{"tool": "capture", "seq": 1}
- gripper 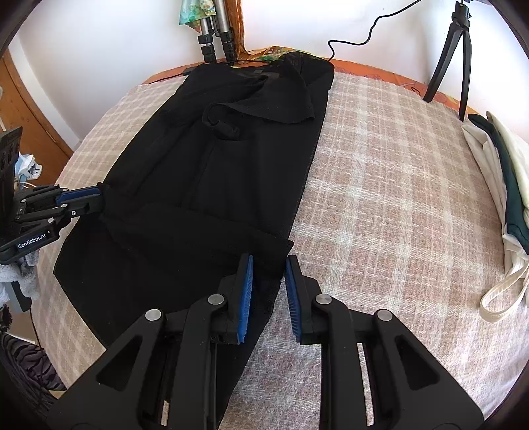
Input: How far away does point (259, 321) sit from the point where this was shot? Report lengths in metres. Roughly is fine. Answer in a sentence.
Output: The depth is 0.11 m.
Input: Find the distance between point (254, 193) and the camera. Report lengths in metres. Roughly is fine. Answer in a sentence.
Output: The camera is 0.14 m from point (254, 193).
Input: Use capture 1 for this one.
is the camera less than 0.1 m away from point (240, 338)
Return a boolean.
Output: true
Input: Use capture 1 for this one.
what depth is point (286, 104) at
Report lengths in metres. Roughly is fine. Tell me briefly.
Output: Somewhere near 0.19 m.
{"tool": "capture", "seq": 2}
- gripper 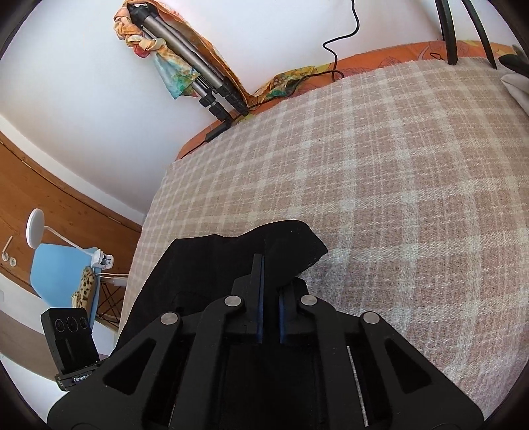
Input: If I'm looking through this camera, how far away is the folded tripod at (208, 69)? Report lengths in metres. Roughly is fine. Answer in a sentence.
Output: I'd say 0.27 m.
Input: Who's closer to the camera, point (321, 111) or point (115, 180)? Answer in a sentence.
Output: Point (321, 111) is closer to the camera.
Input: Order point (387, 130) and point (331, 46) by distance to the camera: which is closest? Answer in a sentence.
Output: Point (387, 130) is in front.
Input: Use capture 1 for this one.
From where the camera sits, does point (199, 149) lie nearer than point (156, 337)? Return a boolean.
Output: false
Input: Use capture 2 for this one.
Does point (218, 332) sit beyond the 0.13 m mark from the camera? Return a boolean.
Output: false
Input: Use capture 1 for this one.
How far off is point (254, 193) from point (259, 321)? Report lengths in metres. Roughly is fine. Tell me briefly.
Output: Approximately 0.09 m.
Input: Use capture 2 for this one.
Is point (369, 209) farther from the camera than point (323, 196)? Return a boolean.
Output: false
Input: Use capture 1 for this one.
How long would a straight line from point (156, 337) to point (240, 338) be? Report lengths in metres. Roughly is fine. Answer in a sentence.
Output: It's about 0.03 m.
